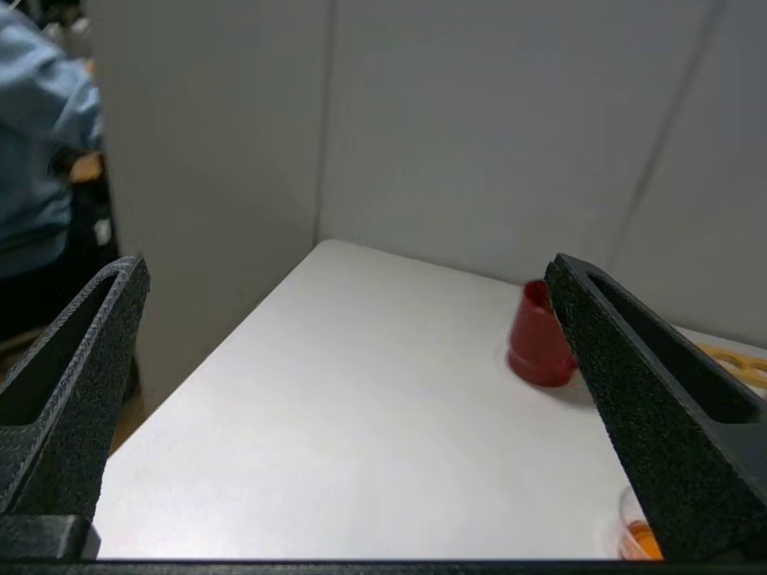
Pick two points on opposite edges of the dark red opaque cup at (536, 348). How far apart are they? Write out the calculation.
Physical span ≈ 9.4 cm
Edges: (519, 305), (551, 386)
Span in the image = √((551 - 519)² + (386 - 305)²) = 87 px
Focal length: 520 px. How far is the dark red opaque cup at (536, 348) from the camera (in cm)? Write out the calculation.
Distance = focal length × physical span / span in the image = 520 × 9.4 / 87 = 56.2 cm
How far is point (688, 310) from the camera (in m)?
0.650
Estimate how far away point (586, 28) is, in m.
0.550
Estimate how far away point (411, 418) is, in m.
0.490
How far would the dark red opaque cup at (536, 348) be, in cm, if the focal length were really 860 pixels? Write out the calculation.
Distance = focal length × physical span / span in the image = 860 × 9.4 / 87 = 92.9 cm
